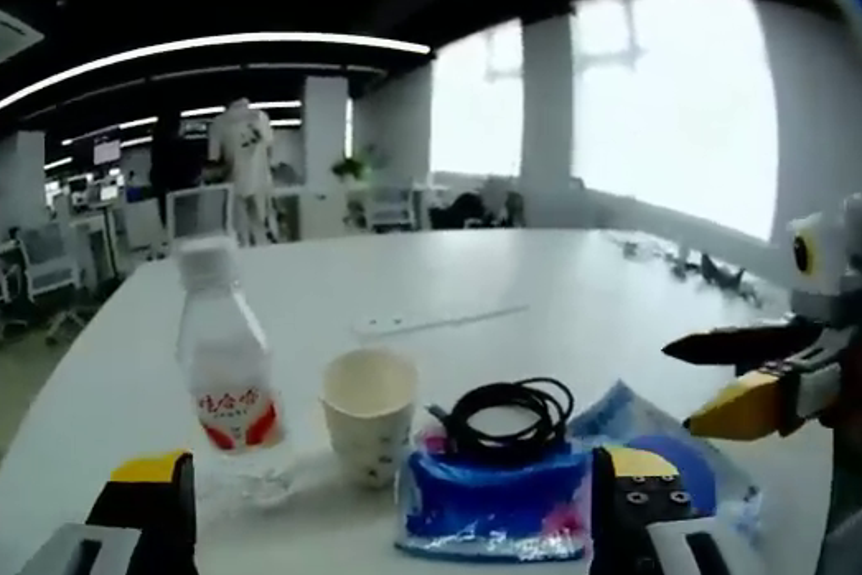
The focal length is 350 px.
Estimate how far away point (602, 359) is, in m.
0.384
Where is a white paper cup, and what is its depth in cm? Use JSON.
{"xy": [371, 383], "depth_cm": 24.3}
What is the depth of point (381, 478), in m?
0.224
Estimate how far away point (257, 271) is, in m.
0.714
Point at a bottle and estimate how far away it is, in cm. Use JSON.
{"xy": [221, 350], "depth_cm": 15.9}
